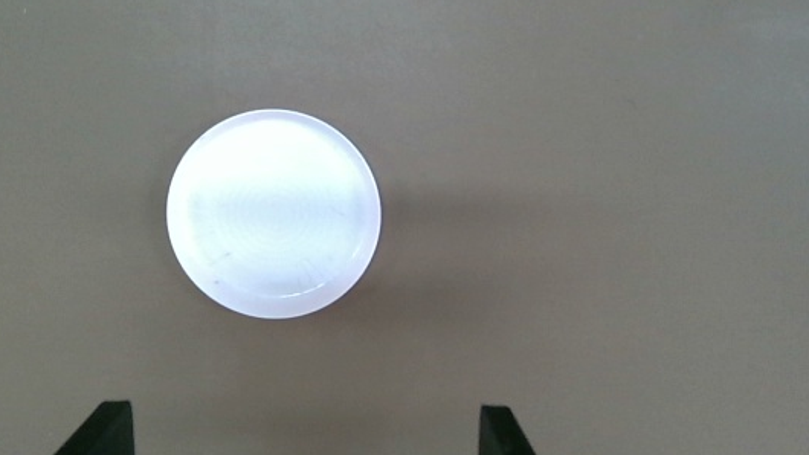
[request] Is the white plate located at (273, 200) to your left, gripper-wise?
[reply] yep
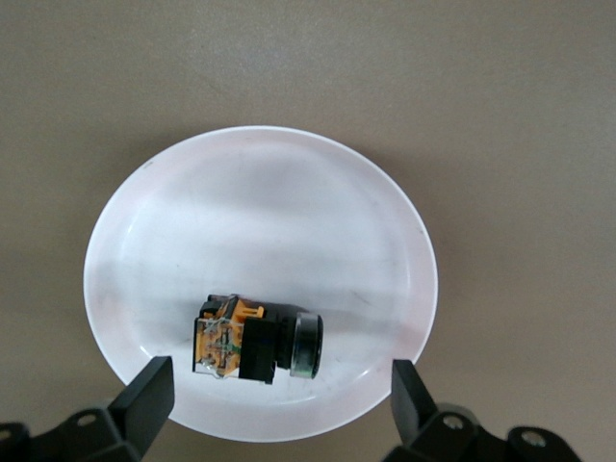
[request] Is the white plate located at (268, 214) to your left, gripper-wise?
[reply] yep
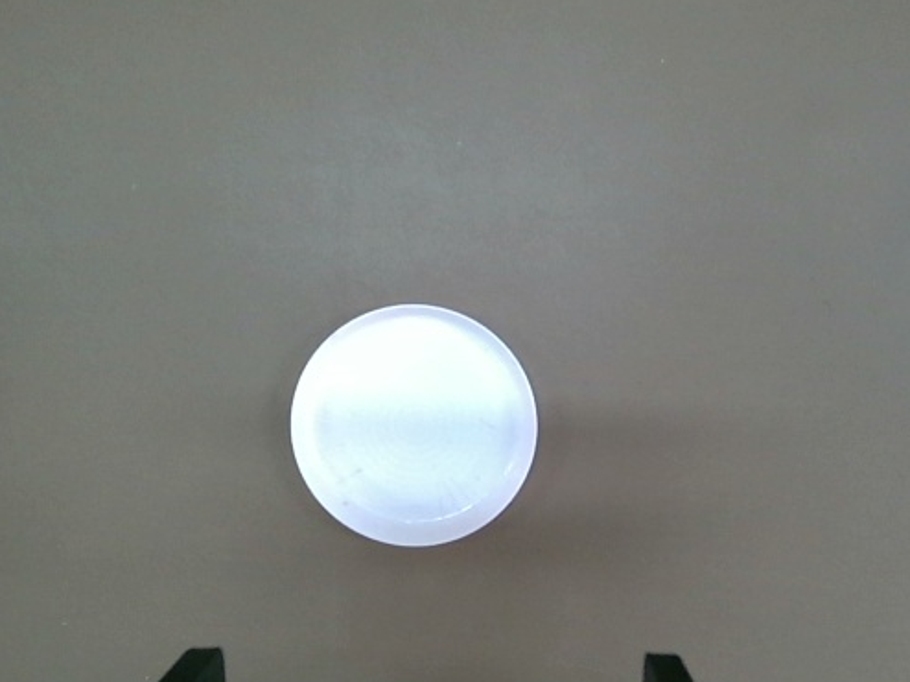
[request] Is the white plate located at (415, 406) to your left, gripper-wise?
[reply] yep
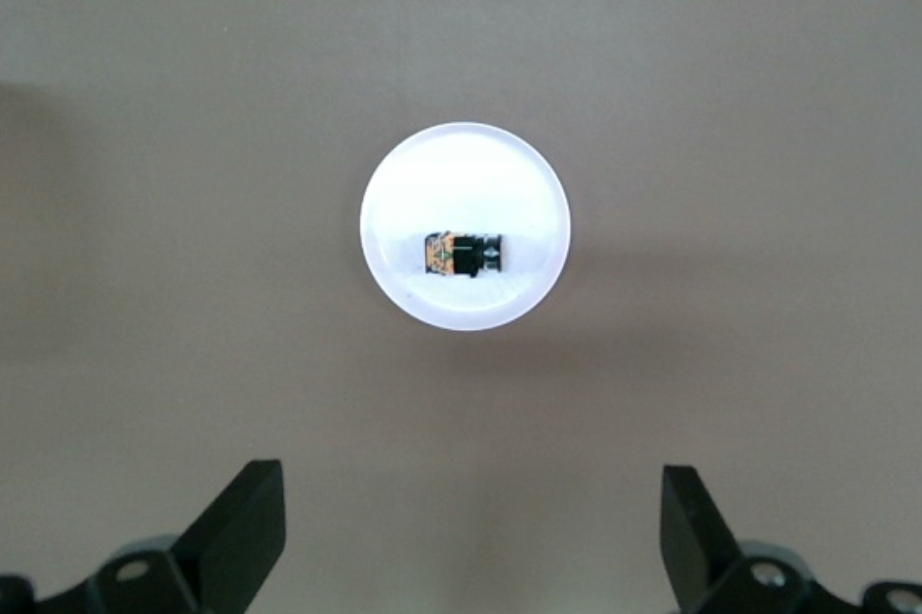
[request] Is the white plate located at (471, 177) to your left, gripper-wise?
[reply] yep
